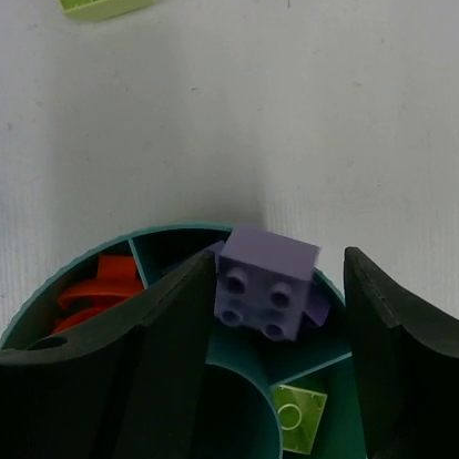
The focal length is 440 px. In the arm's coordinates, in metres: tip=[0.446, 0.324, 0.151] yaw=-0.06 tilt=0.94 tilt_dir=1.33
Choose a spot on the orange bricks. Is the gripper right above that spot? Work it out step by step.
Orange bricks: at (92, 289)
Going straight down, the gripper lands at: (279, 260)
Error right in the image ≈ -0.068 m
Error up in the image ≈ -0.014 m
Image right, in the arm's axes = (cos(yaw), sin(yaw)) = (cos(-0.06), sin(-0.06)) = (0.998, -0.060)
Image up, in the arm's axes = (-sin(yaw), cos(yaw)) = (0.060, 0.998)
Move = error right × image right + error up × image up = -0.068 × (0.998, -0.060) + (-0.014) × (0.060, 0.998) = (-0.069, -0.010) m
New position = tip + move = (0.446, 0.324) + (-0.069, -0.010) = (0.377, 0.314) m
Distance to move = √((-0.069)² + (-0.010)²) = 0.070 m
Lined up (within 0.02 m)? 0.070 ≥ 0.02, so no
